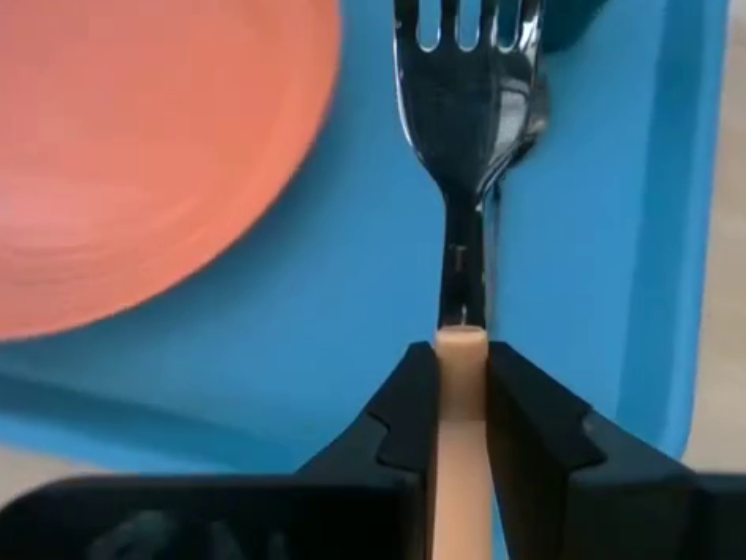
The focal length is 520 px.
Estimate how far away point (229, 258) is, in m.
0.227
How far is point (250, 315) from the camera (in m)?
0.222
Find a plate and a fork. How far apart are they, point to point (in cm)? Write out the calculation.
Plate: pixel (120, 106), depth ≈ 23.8 cm
Fork: pixel (465, 86), depth ≈ 10.7 cm
Gap across the image ≈ 15.3 cm
Depth gap = 23.8 − 10.7 = 13.1 cm
Distance = √(gap across the image² + depth gap²) = √(15.3² + 13.1²) = 20.1 cm
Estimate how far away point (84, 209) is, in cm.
22.6
